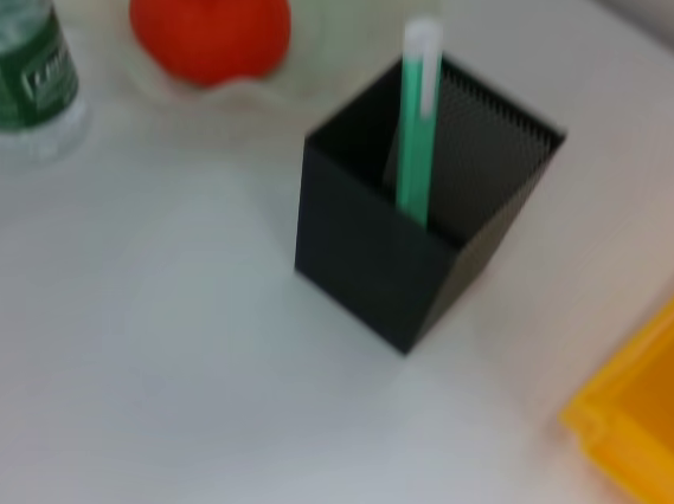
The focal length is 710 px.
Q1. Does the camera see the spot at pixel (x=500, y=55) at a greater distance than the spot at pixel (x=423, y=160)? Write 1 for yes and 0 for no.
A1. 1

Q2. Depth reading at the spot at pixel (x=40, y=413) in centimeters? Tell me briefly.
A2. About 31.1 centimeters from the camera.

Q3. depth of the spot at pixel (x=66, y=170)
Use centimeters. Tell me briefly.
A3. Approximately 37.0 centimeters.

Q4. Please report the distance between the lens and the spot at pixel (x=300, y=466). Use centimeters. Tell me briefly.
A4. Estimated at 30.9 centimeters.

Q5. How far is it from the spot at pixel (x=423, y=160) over to the spot at pixel (x=300, y=466) in centimeters? Answer in a sentence.
A5. It comes to 14.2 centimeters.

Q6. In this photo, does the spot at pixel (x=430, y=414) lie less than 10 centimeters from the point the shot was taken from? Write 1 for yes and 0 for no.
A6. 0

